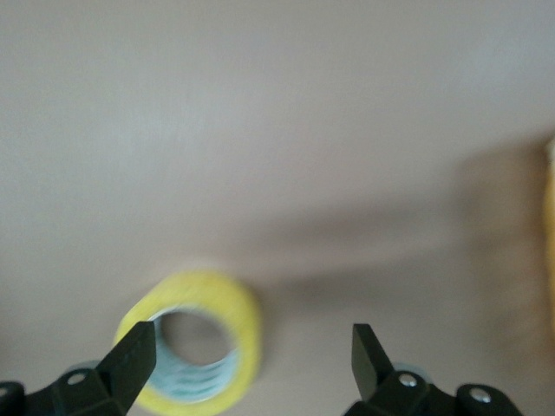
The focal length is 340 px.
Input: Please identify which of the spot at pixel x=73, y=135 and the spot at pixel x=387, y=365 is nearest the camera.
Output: spot at pixel x=387, y=365
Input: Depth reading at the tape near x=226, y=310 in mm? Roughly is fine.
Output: 279
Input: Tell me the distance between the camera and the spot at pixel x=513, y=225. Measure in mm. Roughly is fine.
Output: 295
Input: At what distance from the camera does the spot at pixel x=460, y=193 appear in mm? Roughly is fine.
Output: 296
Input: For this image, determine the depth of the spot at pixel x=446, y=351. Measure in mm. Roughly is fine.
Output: 309
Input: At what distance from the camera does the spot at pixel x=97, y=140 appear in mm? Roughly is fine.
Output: 298
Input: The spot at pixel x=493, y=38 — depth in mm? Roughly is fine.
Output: 284
